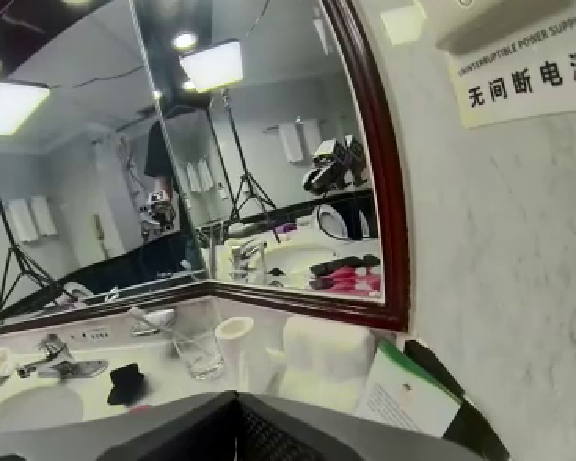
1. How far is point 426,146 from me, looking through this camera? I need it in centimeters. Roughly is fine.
19 cm
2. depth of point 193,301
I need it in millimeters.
472 mm
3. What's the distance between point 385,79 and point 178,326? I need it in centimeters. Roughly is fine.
57 cm
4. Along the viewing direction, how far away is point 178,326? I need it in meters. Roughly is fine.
0.48 m
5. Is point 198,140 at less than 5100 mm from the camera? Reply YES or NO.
YES
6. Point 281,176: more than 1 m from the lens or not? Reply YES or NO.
YES
